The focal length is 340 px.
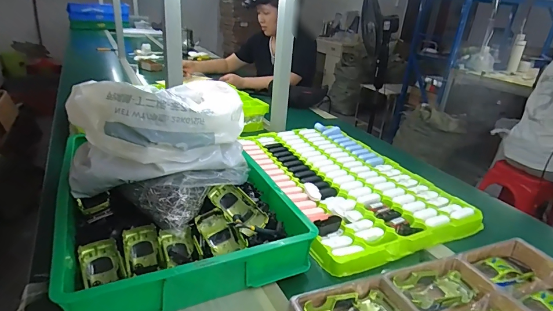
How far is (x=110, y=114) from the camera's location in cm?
52.0

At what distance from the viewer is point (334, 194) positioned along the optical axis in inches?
30.94

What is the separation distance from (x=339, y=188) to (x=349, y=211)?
0.099 metres

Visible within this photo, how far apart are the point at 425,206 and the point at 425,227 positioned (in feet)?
0.271

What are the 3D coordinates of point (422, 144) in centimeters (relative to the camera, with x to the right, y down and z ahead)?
(99.3, -7.7, 232.0)

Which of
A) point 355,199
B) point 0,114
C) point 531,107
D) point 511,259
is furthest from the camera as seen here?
point 0,114

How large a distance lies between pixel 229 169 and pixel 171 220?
0.475 ft

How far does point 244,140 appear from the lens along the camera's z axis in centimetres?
104.0

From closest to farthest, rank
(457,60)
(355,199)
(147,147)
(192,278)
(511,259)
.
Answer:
(192,278) → (147,147) → (511,259) → (355,199) → (457,60)

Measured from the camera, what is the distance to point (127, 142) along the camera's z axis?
54.8 cm

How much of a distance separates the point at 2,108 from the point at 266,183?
225.8 cm

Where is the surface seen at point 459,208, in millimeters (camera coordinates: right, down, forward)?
(404, 117, 754)

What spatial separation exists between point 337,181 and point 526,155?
1455mm

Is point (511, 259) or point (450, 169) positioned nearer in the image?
point (511, 259)

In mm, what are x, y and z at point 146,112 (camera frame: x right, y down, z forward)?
(-198, -66, 521)

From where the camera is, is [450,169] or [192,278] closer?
[192,278]

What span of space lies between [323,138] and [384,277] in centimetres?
60.8

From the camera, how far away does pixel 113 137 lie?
0.540 m

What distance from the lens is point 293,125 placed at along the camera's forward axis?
1221 millimetres

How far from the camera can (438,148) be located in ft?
7.732

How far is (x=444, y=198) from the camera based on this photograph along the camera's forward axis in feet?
2.620

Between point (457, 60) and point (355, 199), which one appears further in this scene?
point (457, 60)

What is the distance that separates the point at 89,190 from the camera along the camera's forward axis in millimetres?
584
